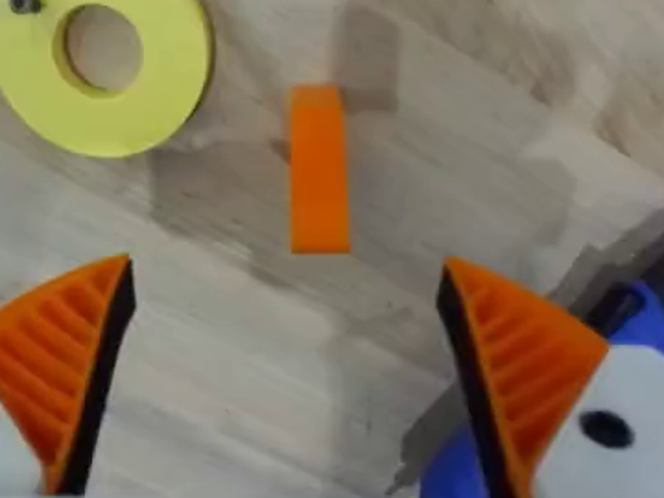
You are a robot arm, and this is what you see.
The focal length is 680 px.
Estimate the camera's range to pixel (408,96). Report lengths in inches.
11.6 inches or so.
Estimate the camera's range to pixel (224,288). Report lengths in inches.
12.9 inches or so.
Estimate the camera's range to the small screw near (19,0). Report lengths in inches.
9.6 inches or so.
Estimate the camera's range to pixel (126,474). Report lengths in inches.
14.7 inches or so.
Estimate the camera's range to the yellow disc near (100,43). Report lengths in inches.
10.8 inches or so.
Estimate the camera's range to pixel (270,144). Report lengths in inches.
11.8 inches or so.
